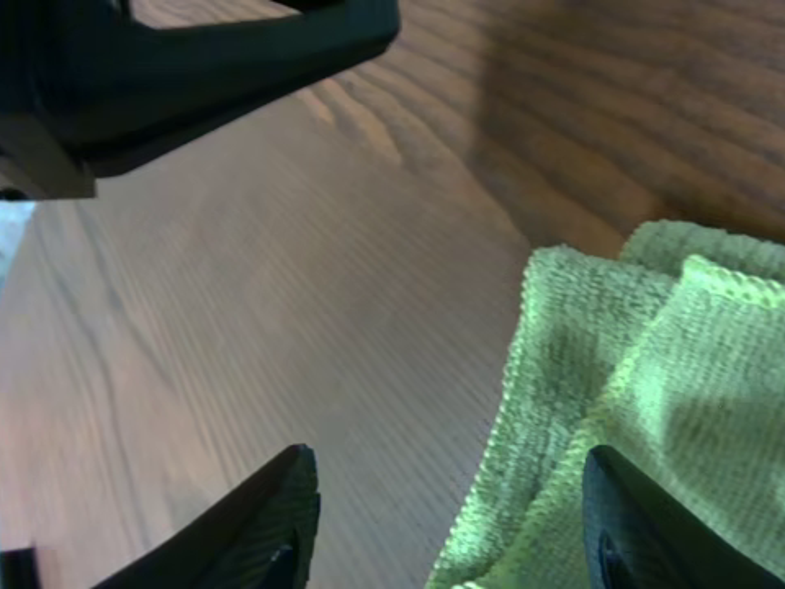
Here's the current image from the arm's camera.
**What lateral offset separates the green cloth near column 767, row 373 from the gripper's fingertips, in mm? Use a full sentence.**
Measured left/right from the fingertips, the green cloth near column 767, row 373 sits 58 millimeters right.

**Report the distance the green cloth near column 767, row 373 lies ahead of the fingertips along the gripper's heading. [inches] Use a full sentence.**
The forward offset of the green cloth near column 767, row 373 from the gripper's fingertips along the tool axis is 0.4 inches.

